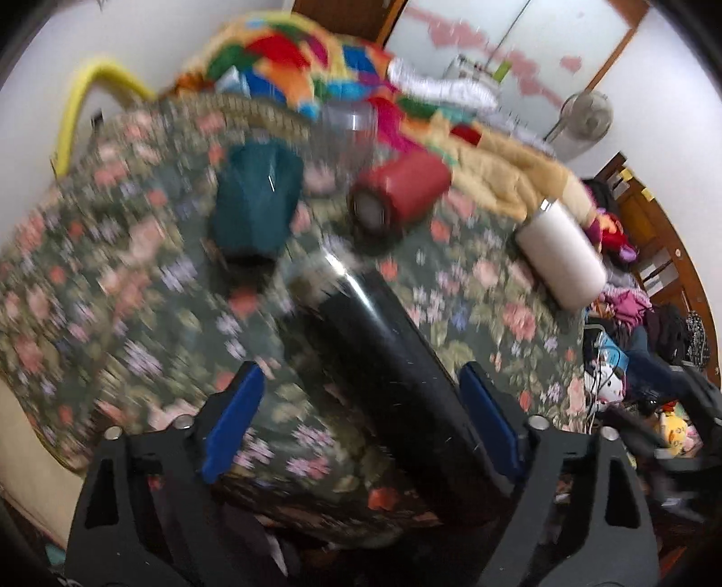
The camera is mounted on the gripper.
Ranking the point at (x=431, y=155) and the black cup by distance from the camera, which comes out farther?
the point at (x=431, y=155)
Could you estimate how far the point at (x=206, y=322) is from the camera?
17.4 centimetres
